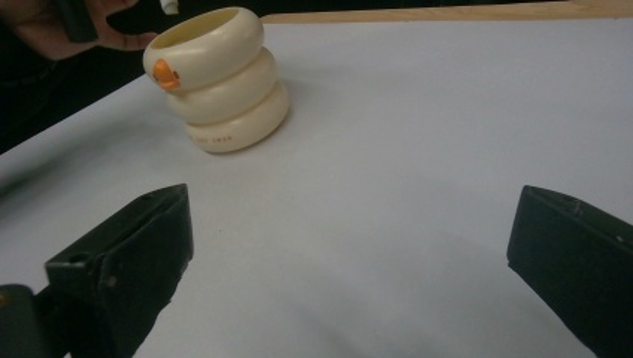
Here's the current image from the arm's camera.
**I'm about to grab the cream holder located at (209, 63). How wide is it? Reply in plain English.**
Somewhere near 9.6 cm.

